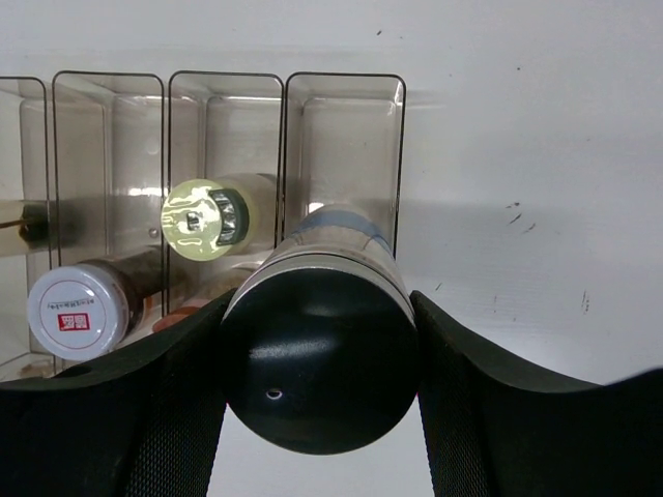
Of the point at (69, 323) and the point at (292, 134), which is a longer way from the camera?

point at (292, 134)

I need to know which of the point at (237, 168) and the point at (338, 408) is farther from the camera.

point at (237, 168)

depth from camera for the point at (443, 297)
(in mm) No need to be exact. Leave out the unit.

333

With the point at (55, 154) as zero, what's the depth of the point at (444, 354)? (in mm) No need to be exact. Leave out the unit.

-241

